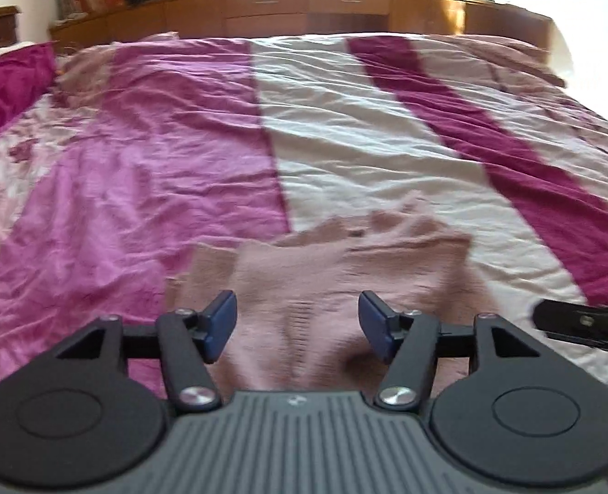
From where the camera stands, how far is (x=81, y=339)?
78mm

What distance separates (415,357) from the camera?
7.7 cm

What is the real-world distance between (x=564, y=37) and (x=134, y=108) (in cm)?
230.7

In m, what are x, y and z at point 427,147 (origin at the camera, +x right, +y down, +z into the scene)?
(0.193, -0.151, 0.493)

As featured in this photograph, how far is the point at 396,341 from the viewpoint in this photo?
0.096 meters

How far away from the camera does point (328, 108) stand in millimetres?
607

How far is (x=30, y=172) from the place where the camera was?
0.465 meters

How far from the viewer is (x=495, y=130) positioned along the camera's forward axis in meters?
0.558

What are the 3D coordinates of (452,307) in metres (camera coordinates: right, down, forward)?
(0.095, 0.040, 0.203)

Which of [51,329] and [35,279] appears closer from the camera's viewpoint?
[51,329]

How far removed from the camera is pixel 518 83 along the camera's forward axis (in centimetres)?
74.9

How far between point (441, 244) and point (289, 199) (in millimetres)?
219

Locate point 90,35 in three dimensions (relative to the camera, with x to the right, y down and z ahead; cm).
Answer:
(-133.0, -127.2, 150.2)

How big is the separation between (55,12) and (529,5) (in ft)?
10.573

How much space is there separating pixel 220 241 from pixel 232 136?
0.249 meters

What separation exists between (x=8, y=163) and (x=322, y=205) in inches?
26.30

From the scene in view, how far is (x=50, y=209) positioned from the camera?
0.386 meters

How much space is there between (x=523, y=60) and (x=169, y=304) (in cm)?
118.1

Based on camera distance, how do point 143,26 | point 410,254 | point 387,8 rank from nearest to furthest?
point 410,254 → point 143,26 → point 387,8

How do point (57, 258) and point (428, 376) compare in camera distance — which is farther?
point (57, 258)

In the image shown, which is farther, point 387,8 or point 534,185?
point 387,8

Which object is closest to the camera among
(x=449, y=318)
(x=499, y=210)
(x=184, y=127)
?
(x=449, y=318)

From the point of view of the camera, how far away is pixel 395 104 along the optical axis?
2.007ft
